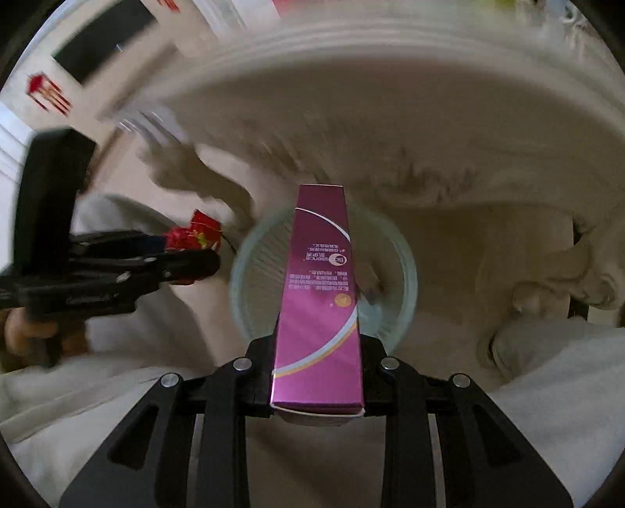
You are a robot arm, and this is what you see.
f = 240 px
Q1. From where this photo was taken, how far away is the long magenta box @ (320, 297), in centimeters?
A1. 8.7 cm

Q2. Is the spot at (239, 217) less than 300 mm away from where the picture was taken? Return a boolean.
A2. False

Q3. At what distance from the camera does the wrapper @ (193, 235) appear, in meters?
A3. 0.167 m

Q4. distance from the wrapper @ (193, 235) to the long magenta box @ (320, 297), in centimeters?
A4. 12.8 cm

